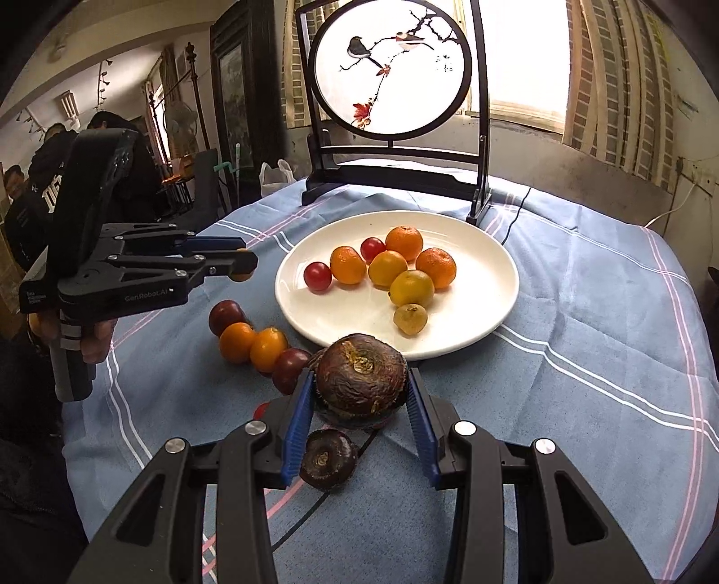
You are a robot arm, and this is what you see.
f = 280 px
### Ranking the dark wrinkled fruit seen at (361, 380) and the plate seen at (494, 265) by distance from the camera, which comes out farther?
plate

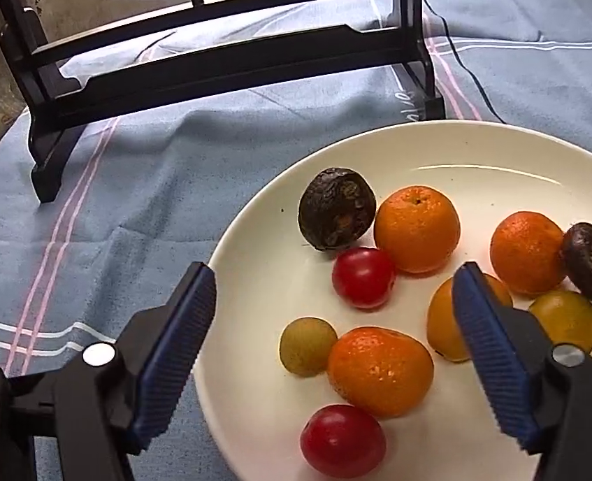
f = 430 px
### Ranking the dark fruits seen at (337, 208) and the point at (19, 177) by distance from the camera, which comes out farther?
point at (19, 177)

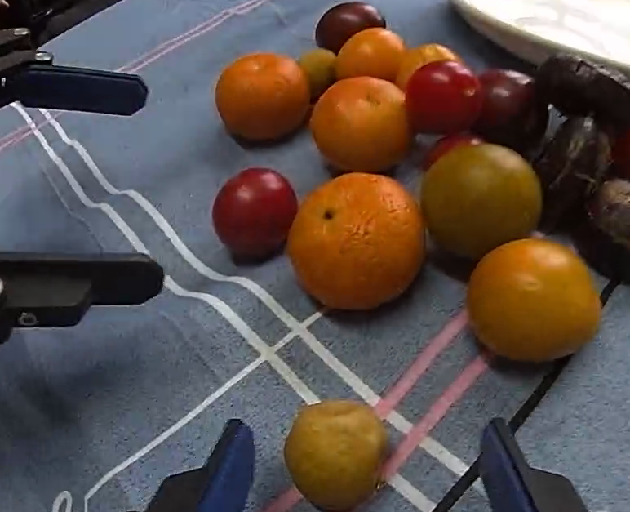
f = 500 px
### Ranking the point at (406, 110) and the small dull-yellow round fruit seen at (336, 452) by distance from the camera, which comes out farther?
point at (406, 110)

